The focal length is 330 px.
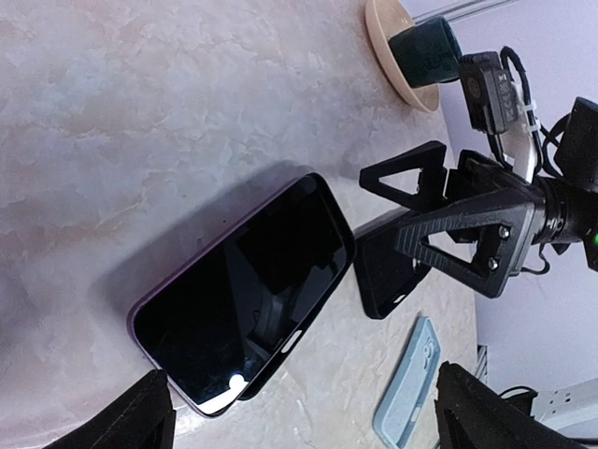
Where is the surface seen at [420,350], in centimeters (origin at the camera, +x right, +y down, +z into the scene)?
(14.1, 14.6, 35.0)

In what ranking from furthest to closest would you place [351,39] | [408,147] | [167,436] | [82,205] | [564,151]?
[408,147], [351,39], [564,151], [82,205], [167,436]

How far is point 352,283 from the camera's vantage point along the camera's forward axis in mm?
269

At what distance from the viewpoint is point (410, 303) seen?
0.348 meters

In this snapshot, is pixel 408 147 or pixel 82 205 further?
pixel 408 147

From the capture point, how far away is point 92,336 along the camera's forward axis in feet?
0.397

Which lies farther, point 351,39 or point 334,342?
point 351,39

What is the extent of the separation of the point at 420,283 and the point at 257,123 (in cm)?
27.3

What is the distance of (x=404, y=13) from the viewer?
0.431 meters

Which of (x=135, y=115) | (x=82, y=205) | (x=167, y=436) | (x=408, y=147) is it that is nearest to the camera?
(x=167, y=436)

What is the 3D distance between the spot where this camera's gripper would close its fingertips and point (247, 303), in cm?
7.6

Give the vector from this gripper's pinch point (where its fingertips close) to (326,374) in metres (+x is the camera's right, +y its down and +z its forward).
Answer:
(0.019, 0.062, 0.137)

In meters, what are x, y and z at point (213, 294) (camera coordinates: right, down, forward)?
(-0.041, 0.032, 0.150)

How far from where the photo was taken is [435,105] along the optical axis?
1.457ft

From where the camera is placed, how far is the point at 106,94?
13.7cm

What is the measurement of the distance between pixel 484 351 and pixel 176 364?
0.719 m

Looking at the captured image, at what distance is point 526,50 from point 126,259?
74.0cm

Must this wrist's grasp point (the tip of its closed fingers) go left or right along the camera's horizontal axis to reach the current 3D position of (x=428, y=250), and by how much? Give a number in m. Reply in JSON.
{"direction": "right", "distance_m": 0.071}

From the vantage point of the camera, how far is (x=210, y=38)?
0.189 meters

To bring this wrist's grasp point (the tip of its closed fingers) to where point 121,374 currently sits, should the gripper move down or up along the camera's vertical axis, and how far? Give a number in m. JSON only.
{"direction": "down", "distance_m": 0.019}

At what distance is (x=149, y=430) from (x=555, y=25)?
2.634 ft

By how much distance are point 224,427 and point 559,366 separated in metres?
0.739

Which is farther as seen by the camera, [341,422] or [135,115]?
[341,422]

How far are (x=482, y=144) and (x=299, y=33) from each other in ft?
1.530

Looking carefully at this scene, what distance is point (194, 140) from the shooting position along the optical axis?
0.574ft

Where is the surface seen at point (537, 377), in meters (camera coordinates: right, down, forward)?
(0.540, 0.345, 0.558)

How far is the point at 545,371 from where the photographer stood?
54.6 cm
